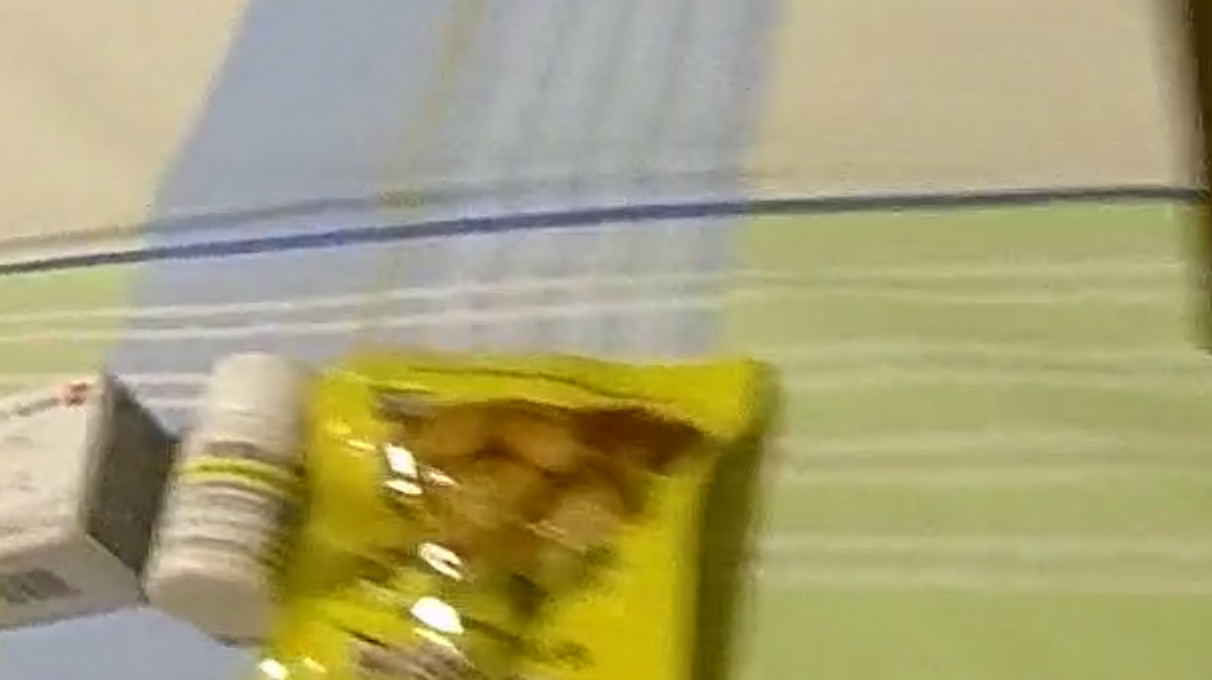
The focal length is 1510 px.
Question: With the bottle @ (x=229, y=500) in the right hand and the yellow pouch in the left, each pinched across its width, which hand has the smaller gap between its fingers, left arm or right arm?
Answer: right arm

Question: On a mirror-reversed display of this view, which side of the yellow pouch would the bottle @ (x=229, y=500) show up on, right or left?
Answer: right

Question: Standing equally far from each, which of the bottle @ (x=229, y=500) or the yellow pouch would call for the shorter focal length to fill the shot?
Answer: the yellow pouch

Question: The bottle @ (x=229, y=500) is not as close as the yellow pouch to which side edge of the photo, right or left?
Answer: right

Question: If objects were handed over in order from the top of the image to the bottom, which of the bottle @ (x=229, y=500) or the yellow pouch would be handed over first?
Answer: the bottle

